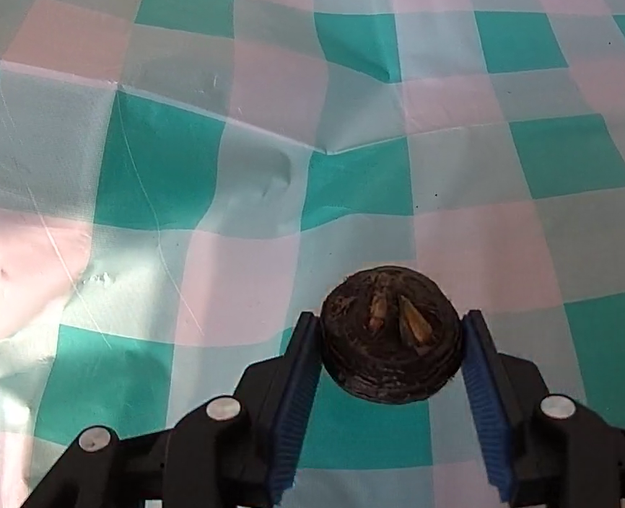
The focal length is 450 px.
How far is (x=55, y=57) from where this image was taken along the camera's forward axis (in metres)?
0.158

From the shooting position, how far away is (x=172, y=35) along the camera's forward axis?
0.200 meters

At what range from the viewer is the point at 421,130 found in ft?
0.773

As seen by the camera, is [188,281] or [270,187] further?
[270,187]

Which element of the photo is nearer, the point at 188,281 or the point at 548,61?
the point at 188,281

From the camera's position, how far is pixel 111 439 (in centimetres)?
7.4

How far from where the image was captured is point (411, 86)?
0.855 feet

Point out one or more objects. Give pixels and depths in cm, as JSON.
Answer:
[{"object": "small dark brown round fruit", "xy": [391, 333], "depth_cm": 10.6}]

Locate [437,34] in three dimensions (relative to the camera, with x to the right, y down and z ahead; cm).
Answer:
(8.0, -14.7, 26.4)

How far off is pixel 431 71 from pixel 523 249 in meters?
0.147

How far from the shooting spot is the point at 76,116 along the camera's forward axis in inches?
6.28

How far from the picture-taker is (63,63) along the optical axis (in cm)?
15.9

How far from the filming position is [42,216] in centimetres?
15.1

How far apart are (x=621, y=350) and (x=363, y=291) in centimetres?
10.4

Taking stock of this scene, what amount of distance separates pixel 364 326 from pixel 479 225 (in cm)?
10.3

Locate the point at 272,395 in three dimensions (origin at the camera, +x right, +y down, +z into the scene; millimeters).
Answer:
(-9, 29, 87)

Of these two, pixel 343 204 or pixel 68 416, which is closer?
pixel 68 416

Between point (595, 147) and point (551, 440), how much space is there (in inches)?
7.28
